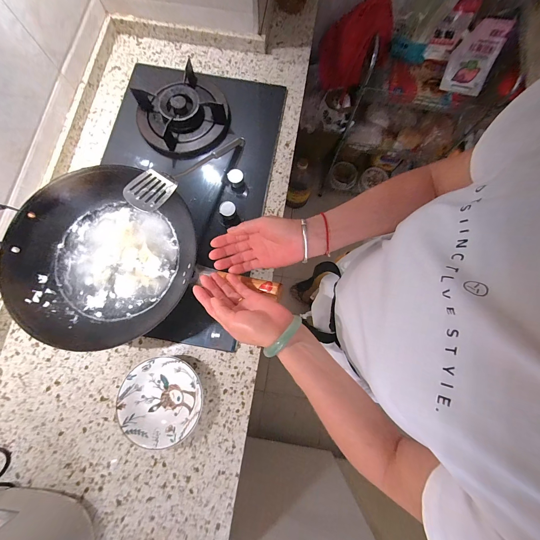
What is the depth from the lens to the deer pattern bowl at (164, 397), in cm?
55.8
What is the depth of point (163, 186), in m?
0.581
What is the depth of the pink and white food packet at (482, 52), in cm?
88.6
